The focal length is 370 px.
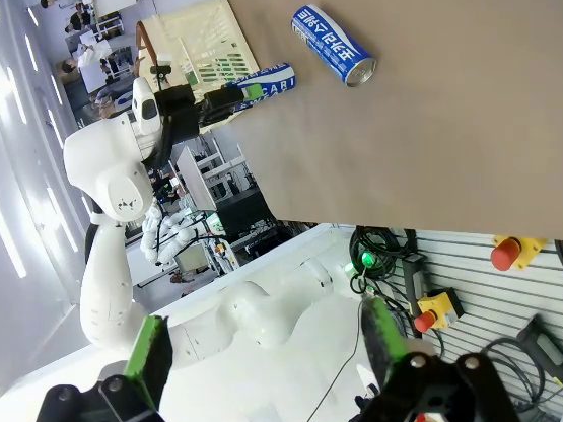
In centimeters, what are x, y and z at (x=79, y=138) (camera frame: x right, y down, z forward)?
(-32.1, -11.6, 51.9)

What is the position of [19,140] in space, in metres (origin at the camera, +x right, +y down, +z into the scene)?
(-3.426, -0.938, 3.924)

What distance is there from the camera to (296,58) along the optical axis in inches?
23.62

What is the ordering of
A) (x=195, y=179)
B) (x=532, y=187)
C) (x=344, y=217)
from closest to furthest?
(x=532, y=187) < (x=344, y=217) < (x=195, y=179)

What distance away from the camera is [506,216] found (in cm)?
37.0

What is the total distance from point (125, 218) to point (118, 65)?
19.800ft

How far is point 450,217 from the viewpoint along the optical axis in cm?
45.5

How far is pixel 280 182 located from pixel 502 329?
623 millimetres

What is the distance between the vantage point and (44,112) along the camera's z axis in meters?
5.150

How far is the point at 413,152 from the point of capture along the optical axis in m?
0.466

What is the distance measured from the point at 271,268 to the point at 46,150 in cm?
462.8

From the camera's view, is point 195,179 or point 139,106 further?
point 195,179

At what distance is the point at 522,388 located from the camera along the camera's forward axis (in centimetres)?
59.4

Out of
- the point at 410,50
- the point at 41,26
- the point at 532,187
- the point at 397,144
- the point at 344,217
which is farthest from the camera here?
the point at 41,26

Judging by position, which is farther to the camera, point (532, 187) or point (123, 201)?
point (123, 201)

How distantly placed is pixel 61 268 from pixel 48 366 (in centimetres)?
241.8

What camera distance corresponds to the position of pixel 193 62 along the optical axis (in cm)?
67.3

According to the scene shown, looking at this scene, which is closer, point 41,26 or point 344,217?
point 344,217

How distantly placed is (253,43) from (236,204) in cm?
243.8

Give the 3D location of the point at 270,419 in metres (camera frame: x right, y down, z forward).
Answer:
(-0.056, 1.123, 1.770)

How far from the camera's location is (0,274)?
2392 mm

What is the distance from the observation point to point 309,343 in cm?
183.4

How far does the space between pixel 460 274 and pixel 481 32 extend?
0.521m
